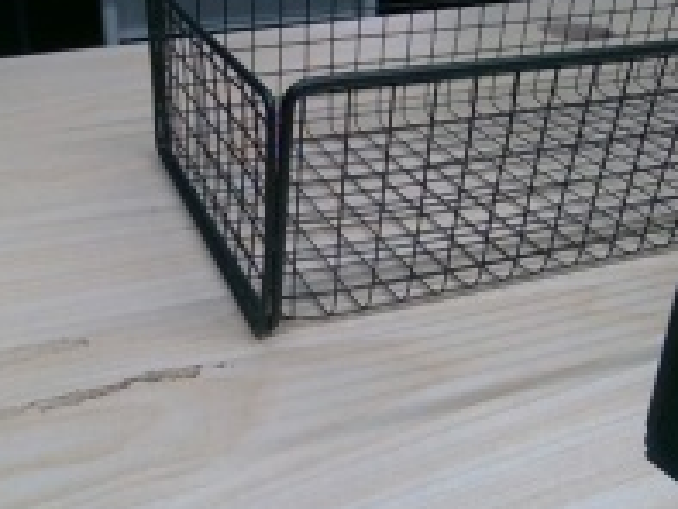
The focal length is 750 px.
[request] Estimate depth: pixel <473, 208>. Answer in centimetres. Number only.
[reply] 31.0
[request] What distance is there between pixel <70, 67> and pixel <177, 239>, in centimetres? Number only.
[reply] 22.7
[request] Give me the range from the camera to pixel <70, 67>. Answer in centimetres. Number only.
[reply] 44.5
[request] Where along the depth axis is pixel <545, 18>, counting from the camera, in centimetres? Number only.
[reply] 54.6
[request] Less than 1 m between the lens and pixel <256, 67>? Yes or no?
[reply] Yes.
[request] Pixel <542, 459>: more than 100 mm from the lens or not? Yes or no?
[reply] Yes.
